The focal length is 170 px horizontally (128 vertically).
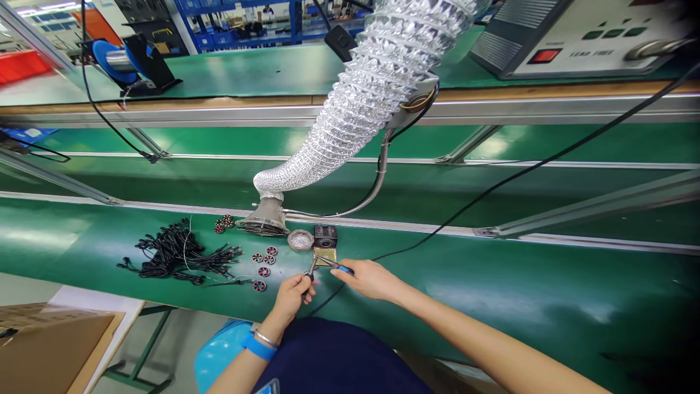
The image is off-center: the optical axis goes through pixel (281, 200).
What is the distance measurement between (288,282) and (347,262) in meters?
0.14

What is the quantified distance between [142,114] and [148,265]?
62.0cm

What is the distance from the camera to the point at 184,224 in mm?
694

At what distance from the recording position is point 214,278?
56.1cm

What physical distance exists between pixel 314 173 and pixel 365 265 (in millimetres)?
248

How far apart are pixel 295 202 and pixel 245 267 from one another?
0.66 m

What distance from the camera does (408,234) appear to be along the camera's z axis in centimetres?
62.0

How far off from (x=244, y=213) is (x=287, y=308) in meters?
0.47

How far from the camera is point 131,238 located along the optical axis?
708 mm

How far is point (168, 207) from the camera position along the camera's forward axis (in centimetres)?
81.1

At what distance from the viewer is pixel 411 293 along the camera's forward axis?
271 mm

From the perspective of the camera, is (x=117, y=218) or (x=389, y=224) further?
(x=117, y=218)

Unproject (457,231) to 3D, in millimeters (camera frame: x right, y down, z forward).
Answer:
(618, 146, 610)

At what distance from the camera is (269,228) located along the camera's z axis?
50.9 cm

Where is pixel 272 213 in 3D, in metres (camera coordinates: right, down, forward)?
(-0.030, 0.060, 0.569)

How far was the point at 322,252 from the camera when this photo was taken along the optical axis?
0.57 m

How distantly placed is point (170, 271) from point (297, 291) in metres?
0.48

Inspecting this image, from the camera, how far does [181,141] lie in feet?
3.62

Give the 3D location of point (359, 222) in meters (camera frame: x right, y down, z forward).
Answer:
(0.280, 0.106, 0.624)
